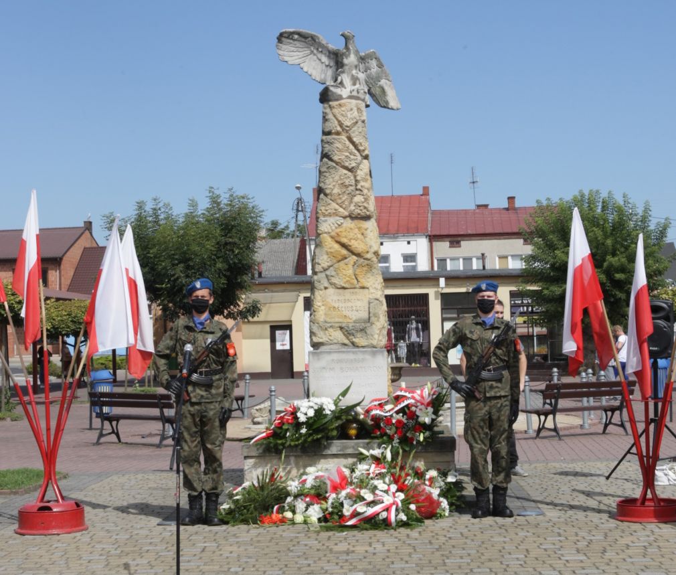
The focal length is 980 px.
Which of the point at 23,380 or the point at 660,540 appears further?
the point at 23,380

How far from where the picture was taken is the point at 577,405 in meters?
21.3

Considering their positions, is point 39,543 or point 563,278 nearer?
point 39,543

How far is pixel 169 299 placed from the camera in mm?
36281

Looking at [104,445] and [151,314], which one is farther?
[151,314]

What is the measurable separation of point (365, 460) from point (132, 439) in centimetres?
941

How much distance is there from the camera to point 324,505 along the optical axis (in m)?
8.44

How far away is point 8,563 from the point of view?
7.07m

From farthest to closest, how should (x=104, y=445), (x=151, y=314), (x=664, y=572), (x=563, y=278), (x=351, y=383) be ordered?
1. (x=151, y=314)
2. (x=563, y=278)
3. (x=104, y=445)
4. (x=351, y=383)
5. (x=664, y=572)

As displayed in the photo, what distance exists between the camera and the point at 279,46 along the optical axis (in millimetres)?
11781

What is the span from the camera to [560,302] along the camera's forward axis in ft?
117

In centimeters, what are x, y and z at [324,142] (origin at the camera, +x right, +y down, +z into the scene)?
(-16, -167, 1127)

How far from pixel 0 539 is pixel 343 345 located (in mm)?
4340

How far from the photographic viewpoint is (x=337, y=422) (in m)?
8.97

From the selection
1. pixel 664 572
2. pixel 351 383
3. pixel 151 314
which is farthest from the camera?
pixel 151 314

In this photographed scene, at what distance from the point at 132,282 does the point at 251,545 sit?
332cm

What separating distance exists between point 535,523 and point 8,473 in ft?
22.1

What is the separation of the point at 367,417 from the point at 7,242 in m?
65.4

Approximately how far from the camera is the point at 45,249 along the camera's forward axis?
227 ft

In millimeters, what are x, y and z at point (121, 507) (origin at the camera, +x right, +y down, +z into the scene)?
(-2121, 2150, 9617)

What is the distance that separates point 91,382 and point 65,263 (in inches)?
1981

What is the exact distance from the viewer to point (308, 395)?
10.6 meters

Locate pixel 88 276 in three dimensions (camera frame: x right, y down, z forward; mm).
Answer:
(-17773, -809, 69812)
